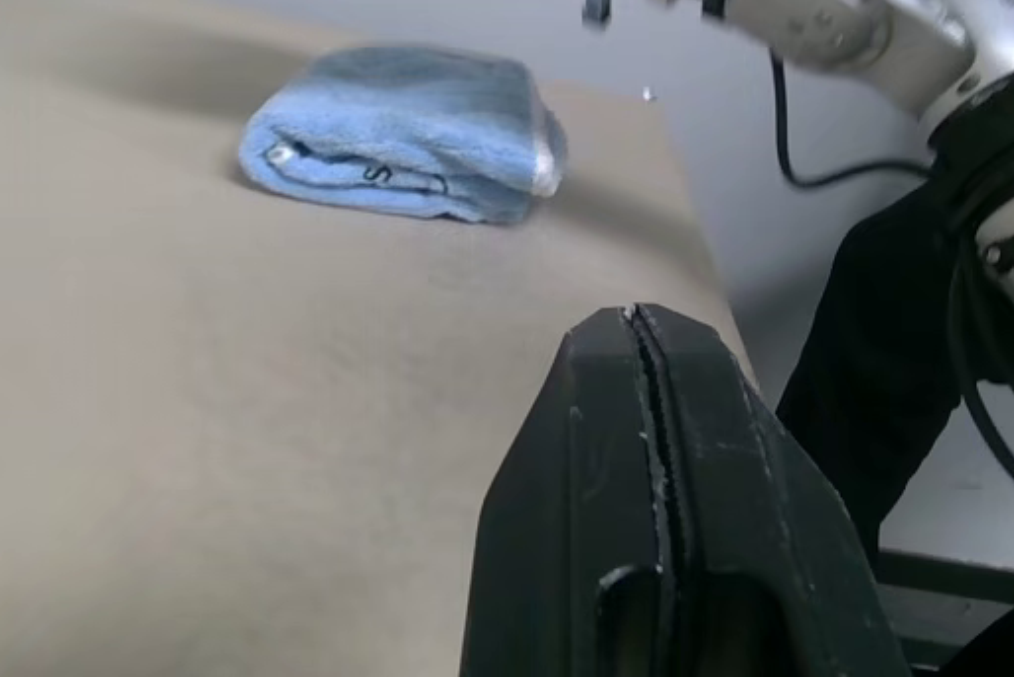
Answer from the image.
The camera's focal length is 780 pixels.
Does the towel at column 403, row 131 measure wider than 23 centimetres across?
Nope.
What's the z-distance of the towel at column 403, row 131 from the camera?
Roughly 0.392 metres.
